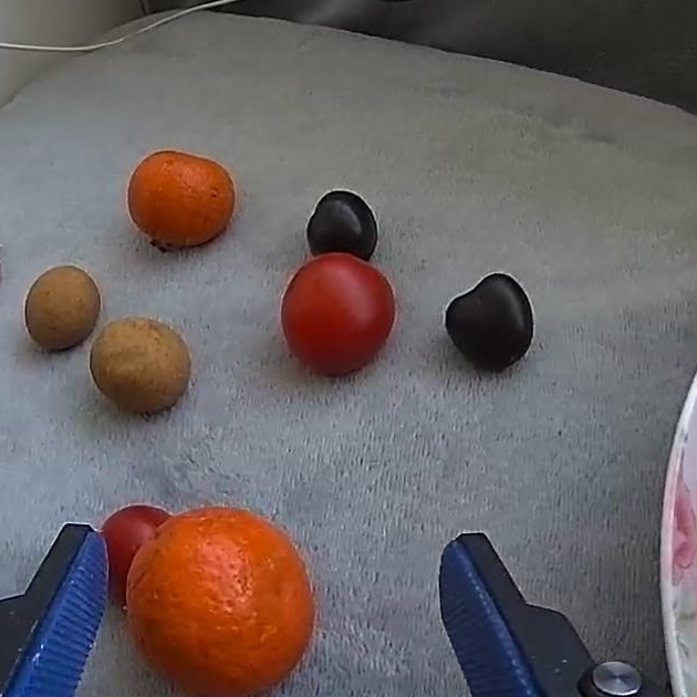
How far off is the large orange at (220, 611) from the red tomato at (337, 312)?
(A) 5.7 centimeters (B) 8.6 centimeters
B
Determine the physical width of the red tomato at (337, 312). Use cm.
3.0 centimeters
